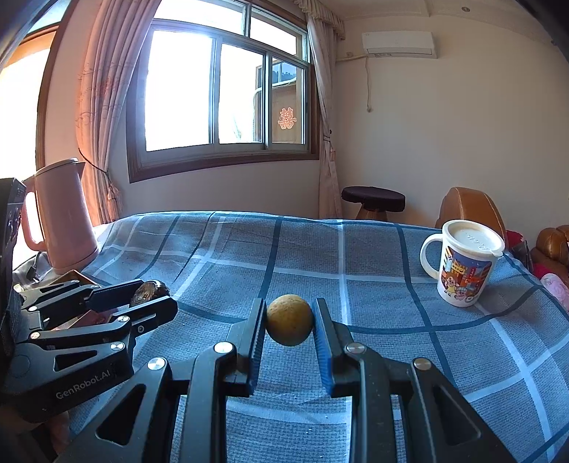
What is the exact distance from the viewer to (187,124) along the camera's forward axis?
4.092ft

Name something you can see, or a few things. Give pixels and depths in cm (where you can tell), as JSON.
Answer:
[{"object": "small yellow fruit", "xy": [289, 320], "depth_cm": 10.1}, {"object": "pink kettle", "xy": [59, 213]}]

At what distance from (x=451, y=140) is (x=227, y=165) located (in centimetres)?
204.2

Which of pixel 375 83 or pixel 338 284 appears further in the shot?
pixel 375 83

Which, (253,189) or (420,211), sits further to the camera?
(420,211)

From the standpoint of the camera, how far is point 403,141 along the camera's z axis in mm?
1927

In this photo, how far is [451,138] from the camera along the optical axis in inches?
62.43

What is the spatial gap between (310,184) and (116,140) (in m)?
1.813

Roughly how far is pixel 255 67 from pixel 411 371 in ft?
6.743

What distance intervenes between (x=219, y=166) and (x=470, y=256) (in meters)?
1.450

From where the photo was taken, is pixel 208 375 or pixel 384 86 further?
pixel 384 86

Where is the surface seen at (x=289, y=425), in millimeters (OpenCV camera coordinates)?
(4, 140, 118)

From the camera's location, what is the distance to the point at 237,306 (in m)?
0.257

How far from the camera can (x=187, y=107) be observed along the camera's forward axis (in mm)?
1203

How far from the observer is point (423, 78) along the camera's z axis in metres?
1.542

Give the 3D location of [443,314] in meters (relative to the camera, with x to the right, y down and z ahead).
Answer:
(0.205, 0.102, 0.222)

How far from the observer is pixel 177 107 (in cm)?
115.0

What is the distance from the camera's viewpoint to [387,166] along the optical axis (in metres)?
2.113
